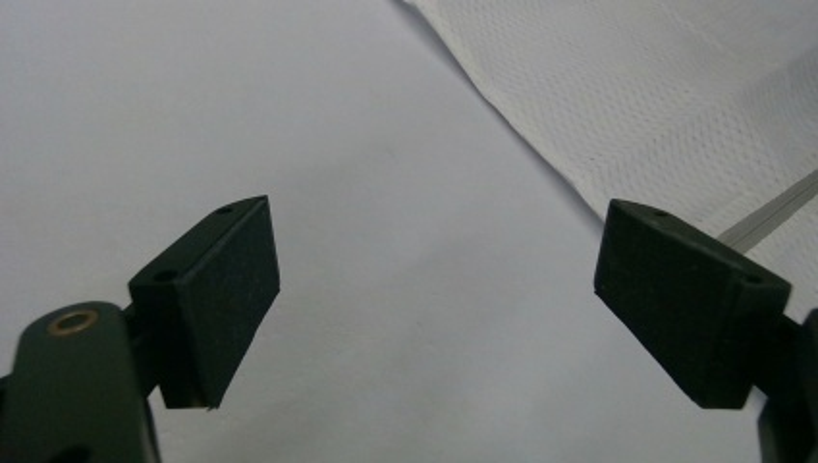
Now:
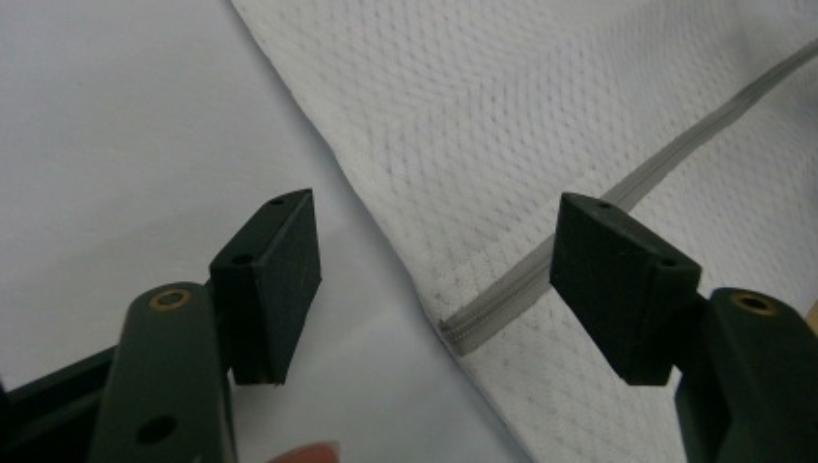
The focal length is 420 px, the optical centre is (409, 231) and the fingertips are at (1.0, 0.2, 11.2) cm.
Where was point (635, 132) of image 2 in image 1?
[781, 163]
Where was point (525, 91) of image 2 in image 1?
[685, 142]
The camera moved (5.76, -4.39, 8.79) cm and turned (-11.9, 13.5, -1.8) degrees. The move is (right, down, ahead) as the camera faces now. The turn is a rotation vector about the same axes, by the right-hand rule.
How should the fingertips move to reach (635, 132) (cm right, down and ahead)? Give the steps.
In image 1: (781, 163)
Lens distortion: small
Corrected for the turn = (781, 163) rotated by (11.9, -13.5, 1.8) degrees = (648, 97)
Parallax in y = 97 - 132 = -35 px
Pixels from centre = 97 - 231 = -134 px
Depth = (focal length * move down - pixels from centre * move ahead) / parallax = (420 * (-4.39) - (-134) * 8.79) / (-35) = (-1843.8 - (-1177.86)) / (-35) = -665.94 / (-35) = 19.0 cm
Right of the camera = (x - centre x) * depth / focal length = (635 - 409) * 19.0 / 420 = 10.2 cm
Down from the camera = (y - centre y) * depth / focal length = (132 - 231) * 19.0 / 420 = -4.5 cm
From the fingertips = (right, down, depth) - fingertips = (10.2, -4.5, 19.0) - (1.0, 0.2, 11.2) = (9.2, -4.7, 7.8) cm
Is that point where the fingertips would close? no
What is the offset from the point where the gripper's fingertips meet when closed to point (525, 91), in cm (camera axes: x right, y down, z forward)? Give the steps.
In image 1: (685, 142)
Lens distortion: small
Corrected for the turn = (685, 142) rotated by (11.9, -13.5, 1.8) degrees = (576, 69)
Parallax in x = 576 - 525 = 51 px
Pixels from centre = 576 - 409 = 167 px
Depth = (focal length * move right - pixels from centre * move ahead) / parallax = (420 * 5.76 - 167 * 8.79) / 51 = (2419.2 - 1467.93) / 51 = 951.27 / 51 = 18.7 cm
Right of the camera = (x - centre x) * depth / focal length = (525 - 409) * 18.7 / 420 = 5.2 cm
Down from the camera = (y - centre y) * depth / focal length = (91 - 231) * 18.7 / 420 = -6.2 cm
From the fingertips = (right, down, depth) - fingertips = (5.2, -6.2, 18.7) - (1.0, 0.2, 11.2) = (4.2, -6.4, 7.5) cm
Is that point where the fingertips would close? no
